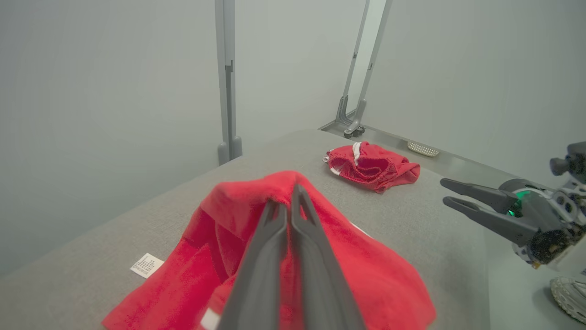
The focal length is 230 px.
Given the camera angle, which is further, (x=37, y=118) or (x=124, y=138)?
(x=124, y=138)

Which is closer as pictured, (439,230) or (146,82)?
(439,230)

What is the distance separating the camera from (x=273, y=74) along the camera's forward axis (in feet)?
2.888

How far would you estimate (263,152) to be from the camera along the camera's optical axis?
0.516 m

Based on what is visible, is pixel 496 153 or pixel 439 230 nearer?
pixel 439 230

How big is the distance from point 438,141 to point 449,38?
1.865 ft

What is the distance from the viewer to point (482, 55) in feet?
3.597

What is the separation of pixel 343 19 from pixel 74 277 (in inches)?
51.14

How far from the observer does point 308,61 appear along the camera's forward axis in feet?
3.375

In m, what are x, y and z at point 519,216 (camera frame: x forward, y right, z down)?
(0.243, 0.255, 0.062)

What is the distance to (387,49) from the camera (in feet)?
4.157

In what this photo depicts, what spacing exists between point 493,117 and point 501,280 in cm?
121.7

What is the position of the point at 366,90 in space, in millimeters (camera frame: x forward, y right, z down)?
(1410, 466, -435)

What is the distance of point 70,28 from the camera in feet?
1.227

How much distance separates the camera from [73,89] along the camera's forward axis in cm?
41.4

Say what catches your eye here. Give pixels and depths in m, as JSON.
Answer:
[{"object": "white label", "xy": [147, 265], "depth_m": 0.254}]

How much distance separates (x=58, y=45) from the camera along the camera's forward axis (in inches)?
14.58

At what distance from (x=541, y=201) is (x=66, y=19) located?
2.390 ft
